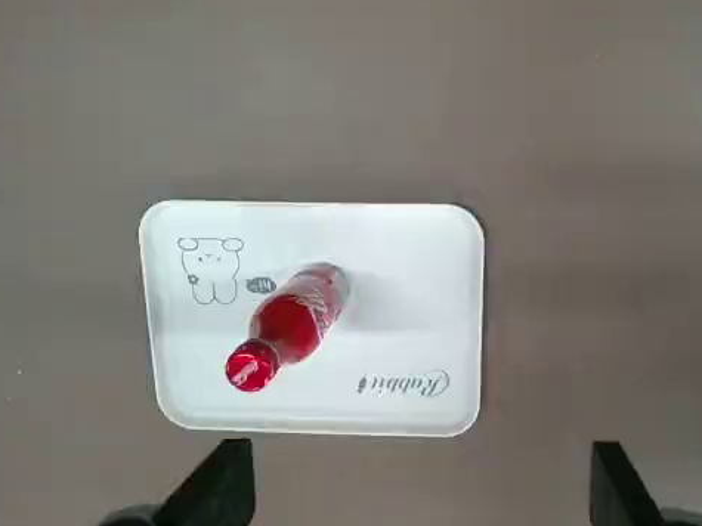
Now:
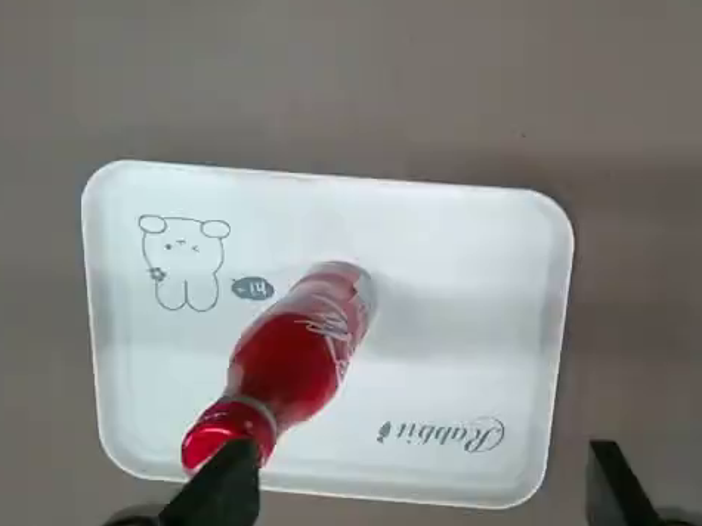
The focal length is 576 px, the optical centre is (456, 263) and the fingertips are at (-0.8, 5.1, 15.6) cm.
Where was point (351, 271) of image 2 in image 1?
[328, 268]
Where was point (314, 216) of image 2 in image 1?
[301, 231]
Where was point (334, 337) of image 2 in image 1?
[315, 308]
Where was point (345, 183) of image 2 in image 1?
[321, 208]
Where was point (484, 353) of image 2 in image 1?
[428, 323]
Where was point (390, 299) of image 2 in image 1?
[358, 287]
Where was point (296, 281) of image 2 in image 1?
[291, 277]
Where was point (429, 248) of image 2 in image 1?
[383, 249]
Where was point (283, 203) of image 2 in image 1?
[279, 223]
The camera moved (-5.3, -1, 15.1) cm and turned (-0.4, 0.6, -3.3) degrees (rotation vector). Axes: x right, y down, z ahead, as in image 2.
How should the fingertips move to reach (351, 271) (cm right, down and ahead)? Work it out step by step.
Match in image 1: (328, 268)
Lens distortion: small
With the camera's turn undone = (328, 268) rotated by (0.4, -0.6, 3.3) degrees = (322, 256)
Disparity in x = 322 - 351 = -29 px
Pixels from centre = 322 - 456 = -134 px
Depth = (focal length * move right - pixels from centre * move ahead) / disparity = (576 * (-5.3) - (-134) * 15.1) / (-29) = (-3052.8 - (-2023.4)) / (-29) = -1029.4 / (-29) = 35.5 cm
Right of the camera = (x - centre x) * depth / focal length = (351 - 456) * 35.5 / 576 = -6.5 cm
Down from the camera = (y - centre y) * depth / focal length = (271 - 263) * 35.5 / 576 = 0.5 cm
Offset = (right, down, depth) - fingertips = (-6.5, 0.5, 35.5) - (-0.8, 5.1, 15.6) = (-5.7, -4.6, 19.9) cm
If I closed now, would that point be between the fingertips? no
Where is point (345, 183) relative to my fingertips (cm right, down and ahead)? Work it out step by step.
Match in image 1: (321, 208)
Lens distortion: small
With the camera's turn undone = (321, 208) rotated by (0.4, -0.6, 3.3) degrees = (318, 196)
Disparity in x = 318 - 345 = -27 px
Pixels from centre = 318 - 456 = -138 px
Depth = (focal length * move right - pixels from centre * move ahead) / disparity = (576 * (-5.3) - (-138) * 15.1) / (-27) = (-3052.8 - (-2083.8)) / (-27) = -969 / (-27) = 35.9 cm
Right of the camera = (x - centre x) * depth / focal length = (345 - 456) * 35.9 / 576 = -6.9 cm
Down from the camera = (y - centre y) * depth / focal length = (183 - 263) * 35.9 / 576 = -5.0 cm
Offset = (right, down, depth) - fingertips = (-6.9, -5.0, 35.9) - (-0.8, 5.1, 15.6) = (-6.1, -10.1, 20.3) cm
If I closed now, would that point be between the fingertips? no
